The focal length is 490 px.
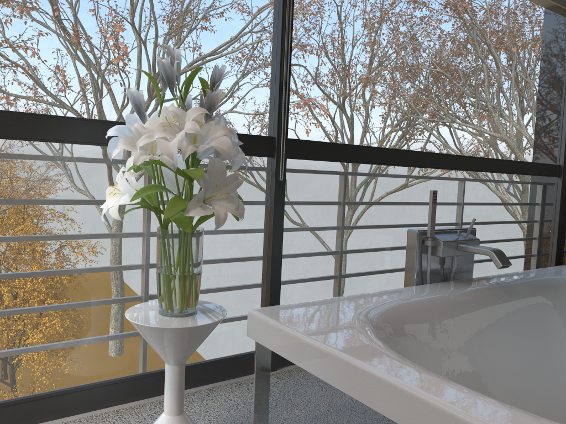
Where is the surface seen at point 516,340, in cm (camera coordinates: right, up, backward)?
(92, -53, -193)

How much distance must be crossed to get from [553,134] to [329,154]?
243 inches

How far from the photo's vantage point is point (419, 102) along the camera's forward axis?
14.3m

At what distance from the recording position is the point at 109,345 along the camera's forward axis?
48.3 ft

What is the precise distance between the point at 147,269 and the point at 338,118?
246 cm

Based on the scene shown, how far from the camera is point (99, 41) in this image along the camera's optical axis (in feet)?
11.3

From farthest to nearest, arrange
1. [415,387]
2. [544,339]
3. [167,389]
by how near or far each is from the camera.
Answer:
[544,339] → [167,389] → [415,387]

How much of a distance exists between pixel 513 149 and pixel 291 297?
11465 millimetres

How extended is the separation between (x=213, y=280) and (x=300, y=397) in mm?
1467

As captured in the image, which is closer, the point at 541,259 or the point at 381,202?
the point at 381,202

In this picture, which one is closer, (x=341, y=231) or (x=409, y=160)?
(x=409, y=160)

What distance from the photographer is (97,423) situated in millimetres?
1748

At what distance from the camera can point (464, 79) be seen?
14.7 meters

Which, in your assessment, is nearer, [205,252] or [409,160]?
[409,160]

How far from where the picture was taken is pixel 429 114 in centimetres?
1410

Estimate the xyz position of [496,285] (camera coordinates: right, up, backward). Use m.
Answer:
(0.88, -0.32, -2.02)

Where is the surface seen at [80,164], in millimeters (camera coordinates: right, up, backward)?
(-1379, 288, -3336)

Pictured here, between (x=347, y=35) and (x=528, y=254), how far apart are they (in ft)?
14.8

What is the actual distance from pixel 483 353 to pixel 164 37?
13599mm

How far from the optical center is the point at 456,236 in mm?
2081

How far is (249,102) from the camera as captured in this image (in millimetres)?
3600

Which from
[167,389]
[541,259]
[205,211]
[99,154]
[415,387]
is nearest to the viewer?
[415,387]

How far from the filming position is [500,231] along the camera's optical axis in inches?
186
